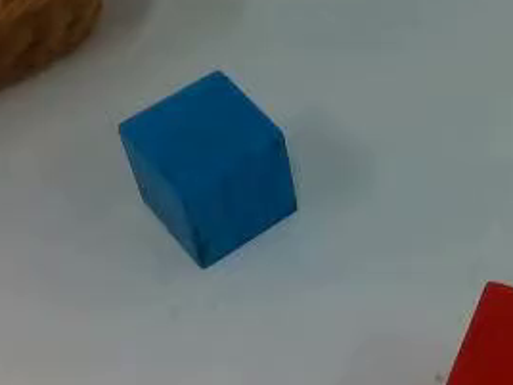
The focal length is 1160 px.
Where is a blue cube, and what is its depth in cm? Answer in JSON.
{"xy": [207, 156], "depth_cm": 46.0}
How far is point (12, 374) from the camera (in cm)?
45.4
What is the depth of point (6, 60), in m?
0.534
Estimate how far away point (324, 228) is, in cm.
49.6
